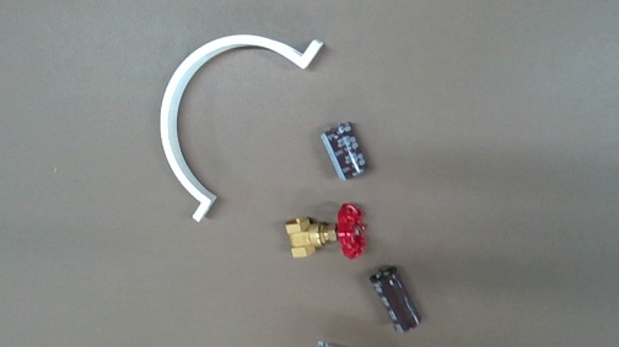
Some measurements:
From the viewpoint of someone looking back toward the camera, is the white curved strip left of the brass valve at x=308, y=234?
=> no
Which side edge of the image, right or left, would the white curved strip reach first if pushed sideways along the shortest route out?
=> left
